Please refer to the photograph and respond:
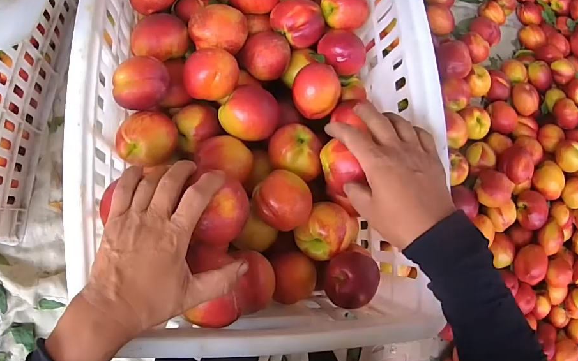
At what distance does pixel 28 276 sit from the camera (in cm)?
51.3

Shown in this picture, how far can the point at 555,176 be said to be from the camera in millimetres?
656

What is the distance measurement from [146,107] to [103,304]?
0.740ft

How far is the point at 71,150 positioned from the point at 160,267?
5.05 inches

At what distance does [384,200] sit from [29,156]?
1.807 ft

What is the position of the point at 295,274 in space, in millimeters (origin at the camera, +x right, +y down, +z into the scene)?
(8, 104, 427)

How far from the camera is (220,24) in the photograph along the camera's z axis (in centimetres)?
42.1

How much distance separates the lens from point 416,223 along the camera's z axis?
11.24 inches

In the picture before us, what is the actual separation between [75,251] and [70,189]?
0.172ft

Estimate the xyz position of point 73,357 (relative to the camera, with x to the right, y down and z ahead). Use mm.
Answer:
(-153, 123, 228)

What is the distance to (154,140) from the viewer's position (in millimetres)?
403

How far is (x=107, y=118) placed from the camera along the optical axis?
1.244 ft

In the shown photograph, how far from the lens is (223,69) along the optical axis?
403 mm

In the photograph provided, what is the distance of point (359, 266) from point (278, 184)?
0.123m

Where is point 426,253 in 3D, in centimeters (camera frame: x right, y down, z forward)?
(10.6, 5.2, 28.3)

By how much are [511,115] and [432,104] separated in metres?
0.457

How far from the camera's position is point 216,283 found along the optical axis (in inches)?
11.67

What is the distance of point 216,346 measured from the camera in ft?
0.977
